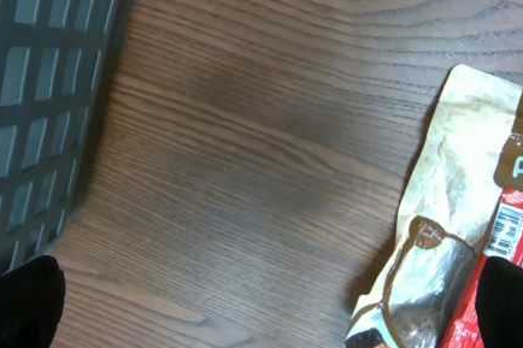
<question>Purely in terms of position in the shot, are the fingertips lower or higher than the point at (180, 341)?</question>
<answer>The fingertips are higher in the shot.</answer>
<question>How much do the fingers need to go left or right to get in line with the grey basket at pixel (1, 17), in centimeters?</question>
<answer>9.5 centimeters left to line up with the grey basket at pixel (1, 17).</answer>
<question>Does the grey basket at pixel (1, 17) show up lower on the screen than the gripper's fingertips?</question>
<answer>No.</answer>
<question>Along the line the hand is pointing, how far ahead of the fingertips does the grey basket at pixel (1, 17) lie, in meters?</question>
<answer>0.077 meters in the pointing direction.</answer>
